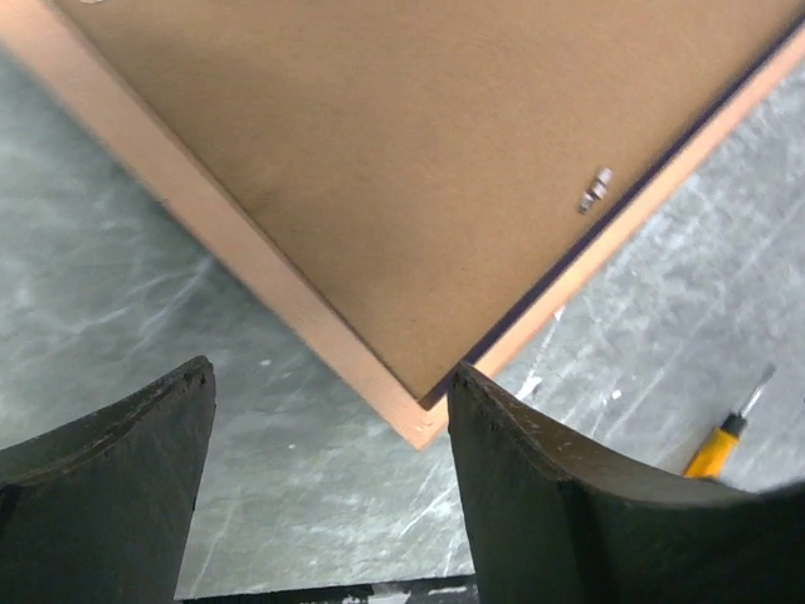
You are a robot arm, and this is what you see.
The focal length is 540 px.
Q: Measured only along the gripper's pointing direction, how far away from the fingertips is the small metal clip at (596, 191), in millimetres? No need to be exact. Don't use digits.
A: one hundred fourteen millimetres
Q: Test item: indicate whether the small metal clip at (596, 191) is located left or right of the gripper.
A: right
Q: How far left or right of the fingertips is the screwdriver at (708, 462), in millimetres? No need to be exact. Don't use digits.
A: right two hundred seventy-four millimetres
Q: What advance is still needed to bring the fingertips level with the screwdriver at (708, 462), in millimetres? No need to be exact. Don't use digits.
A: eighty-seven millimetres
